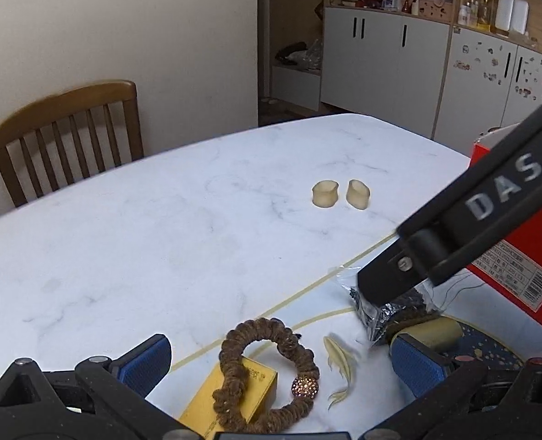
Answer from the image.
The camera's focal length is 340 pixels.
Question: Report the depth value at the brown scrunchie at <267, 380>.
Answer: It's roughly 15.8 cm from the lens.

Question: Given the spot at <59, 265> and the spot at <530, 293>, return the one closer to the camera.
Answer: The spot at <530, 293>.

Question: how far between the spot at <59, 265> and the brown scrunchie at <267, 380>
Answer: It's about 22.7 cm.

